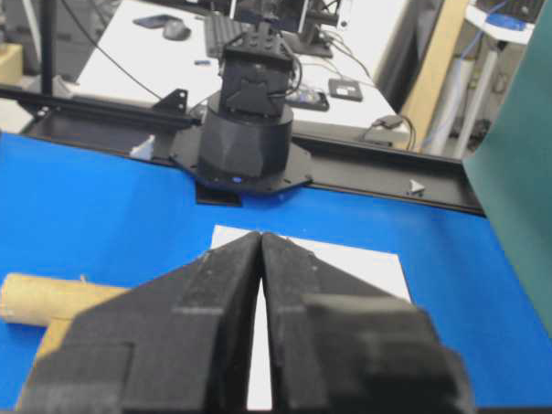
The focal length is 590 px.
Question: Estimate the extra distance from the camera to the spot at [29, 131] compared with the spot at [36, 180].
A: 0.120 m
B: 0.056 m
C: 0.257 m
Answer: A

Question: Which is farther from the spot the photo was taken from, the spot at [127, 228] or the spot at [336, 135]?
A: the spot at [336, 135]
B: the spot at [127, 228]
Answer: A

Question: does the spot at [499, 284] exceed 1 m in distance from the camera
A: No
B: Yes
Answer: A

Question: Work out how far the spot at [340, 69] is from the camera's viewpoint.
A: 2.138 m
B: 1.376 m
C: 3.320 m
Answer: B

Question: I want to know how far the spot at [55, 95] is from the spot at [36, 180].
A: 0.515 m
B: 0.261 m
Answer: B

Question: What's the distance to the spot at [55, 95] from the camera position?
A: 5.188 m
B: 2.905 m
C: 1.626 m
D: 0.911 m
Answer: D

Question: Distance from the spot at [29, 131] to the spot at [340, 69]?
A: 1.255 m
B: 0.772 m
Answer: B

